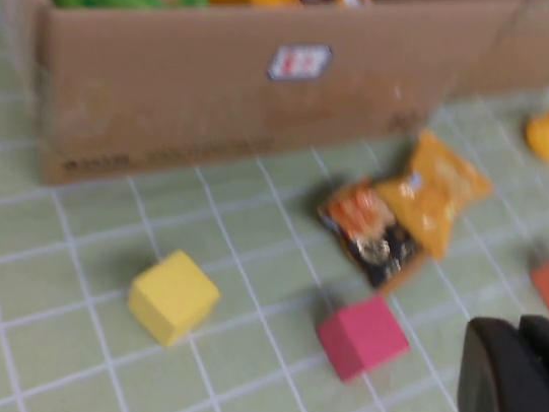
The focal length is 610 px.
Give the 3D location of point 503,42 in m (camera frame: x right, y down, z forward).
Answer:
(0.173, -0.124, 0.468)

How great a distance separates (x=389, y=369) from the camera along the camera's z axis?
1.317ft

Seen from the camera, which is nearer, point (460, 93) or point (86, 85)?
point (86, 85)

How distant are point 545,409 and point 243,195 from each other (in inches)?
14.60

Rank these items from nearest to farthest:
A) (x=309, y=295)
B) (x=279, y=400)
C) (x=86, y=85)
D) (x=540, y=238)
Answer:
(x=86, y=85) < (x=279, y=400) < (x=309, y=295) < (x=540, y=238)

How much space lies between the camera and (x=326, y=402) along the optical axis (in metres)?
0.376

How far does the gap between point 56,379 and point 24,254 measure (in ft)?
0.263

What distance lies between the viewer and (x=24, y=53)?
0.354 metres

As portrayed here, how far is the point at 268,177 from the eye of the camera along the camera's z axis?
1.516 ft

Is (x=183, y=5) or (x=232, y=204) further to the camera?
(x=232, y=204)

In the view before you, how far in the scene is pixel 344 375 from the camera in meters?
0.381

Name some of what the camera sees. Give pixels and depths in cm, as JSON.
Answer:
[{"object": "orange pack", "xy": [433, 191], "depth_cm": 46.8}, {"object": "dark pack", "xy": [368, 234], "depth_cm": 43.9}]

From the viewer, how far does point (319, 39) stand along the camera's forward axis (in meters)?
0.355

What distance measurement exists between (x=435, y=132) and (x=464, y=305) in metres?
0.170

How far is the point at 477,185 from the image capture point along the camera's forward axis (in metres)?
0.491

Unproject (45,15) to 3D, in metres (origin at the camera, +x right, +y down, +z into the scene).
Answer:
(-0.104, -0.087, 0.281)

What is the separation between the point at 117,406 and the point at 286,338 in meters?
0.111

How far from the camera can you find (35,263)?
1.214 ft
